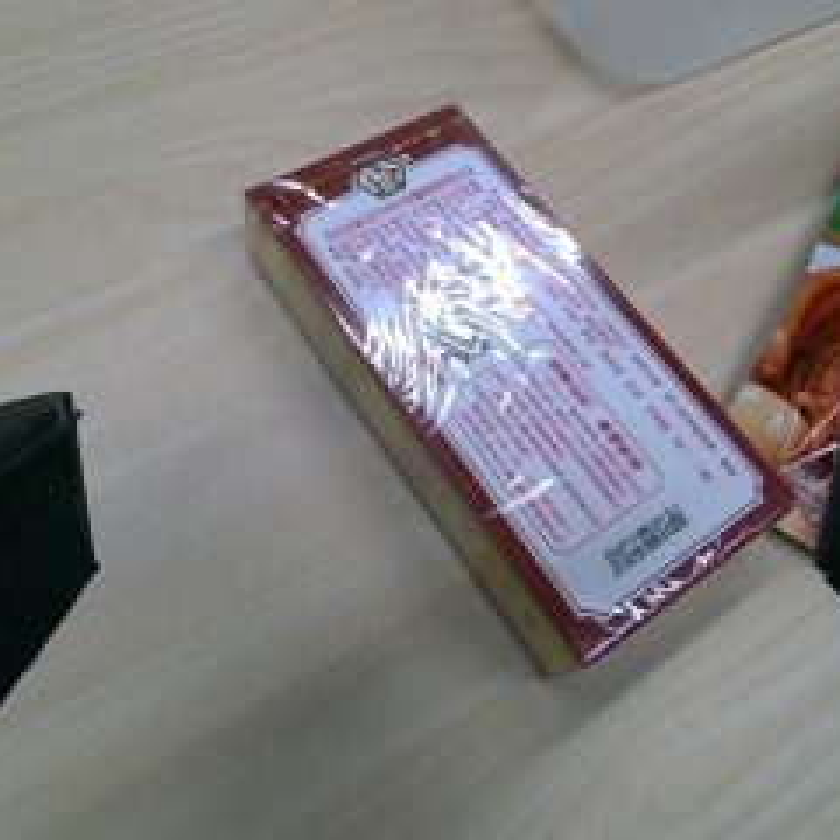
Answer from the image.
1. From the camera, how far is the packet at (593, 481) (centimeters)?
It's roughly 14.6 centimeters from the lens.
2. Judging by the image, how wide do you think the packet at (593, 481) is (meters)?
roughly 0.060 meters
